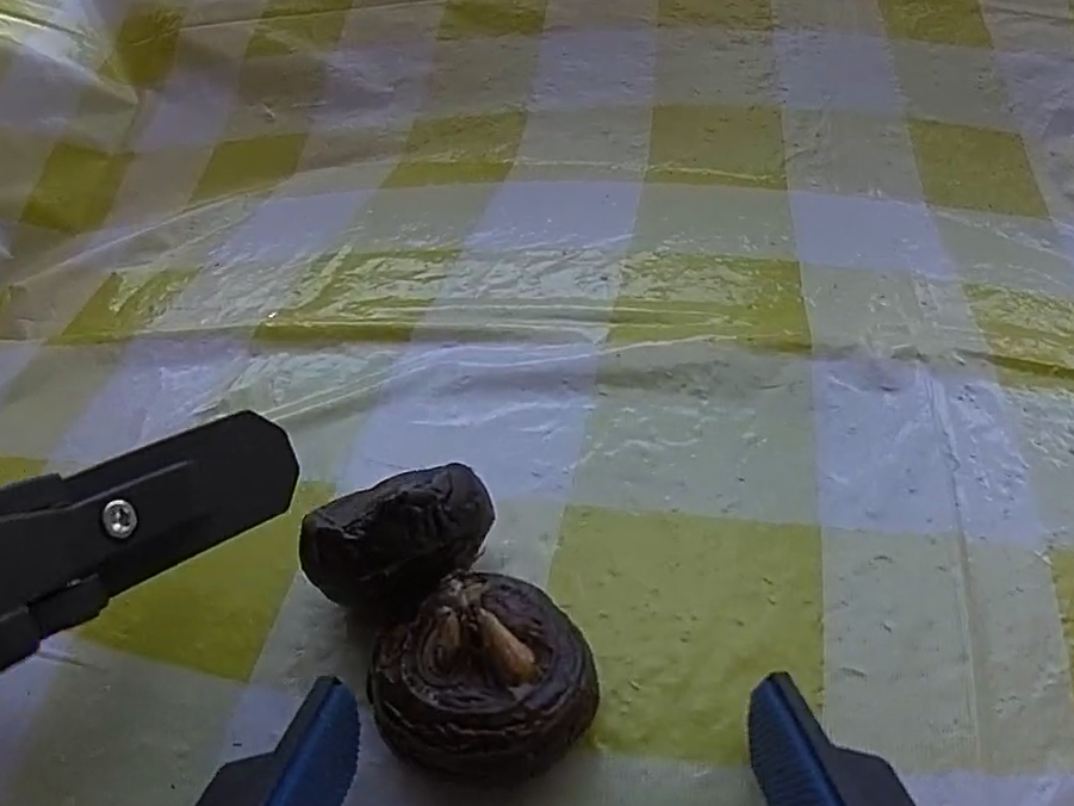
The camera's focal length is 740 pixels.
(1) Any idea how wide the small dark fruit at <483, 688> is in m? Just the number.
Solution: 0.037
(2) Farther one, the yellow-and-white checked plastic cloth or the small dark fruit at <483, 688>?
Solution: yellow-and-white checked plastic cloth
